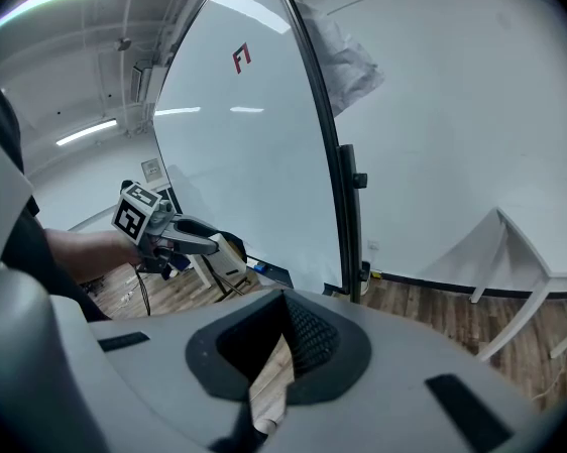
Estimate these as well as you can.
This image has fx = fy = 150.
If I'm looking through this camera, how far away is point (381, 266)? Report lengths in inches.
around 46 inches
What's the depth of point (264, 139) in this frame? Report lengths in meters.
around 0.29 meters
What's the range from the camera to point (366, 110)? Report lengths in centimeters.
around 73 centimeters
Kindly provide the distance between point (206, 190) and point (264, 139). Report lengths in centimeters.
around 41 centimeters
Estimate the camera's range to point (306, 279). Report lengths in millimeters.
around 354 millimeters
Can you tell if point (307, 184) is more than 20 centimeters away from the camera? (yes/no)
yes
